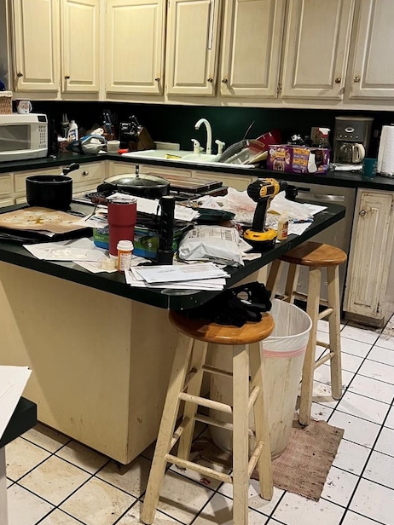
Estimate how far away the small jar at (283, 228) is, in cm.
186.5
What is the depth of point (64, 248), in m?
1.66
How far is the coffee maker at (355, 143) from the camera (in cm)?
353.1
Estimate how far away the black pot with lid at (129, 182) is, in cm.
198.3
